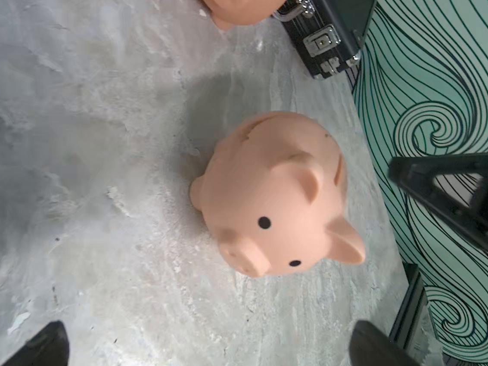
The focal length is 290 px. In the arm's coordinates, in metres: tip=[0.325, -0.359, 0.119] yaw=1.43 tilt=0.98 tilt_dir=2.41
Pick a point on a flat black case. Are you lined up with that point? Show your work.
Flat black case: at (328, 32)
Spot straight below the gripper: (92, 298)
Offset right in the image ≈ 0.240 m
Offset up in the image ≈ 0.273 m
Image right, in the arm's axes = (cos(yaw), sin(yaw)) = (cos(1.43), sin(1.43)) = (0.140, 0.990)
Image up, in the arm's axes = (-sin(yaw), cos(yaw)) = (-0.990, 0.140)
Move = offset right × image right + offset up × image up = 0.240 × (0.140, 0.990) + 0.273 × (-0.990, 0.140) = (-0.237, 0.276) m
Goal = tip + move = (0.325, -0.359) + (-0.237, 0.276) = (0.088, -0.083) m
Length of the move = √((-0.237)² + 0.276²) = 0.364 m
Lined up (within 0.02 m)? 0.364 ≥ 0.02, so no
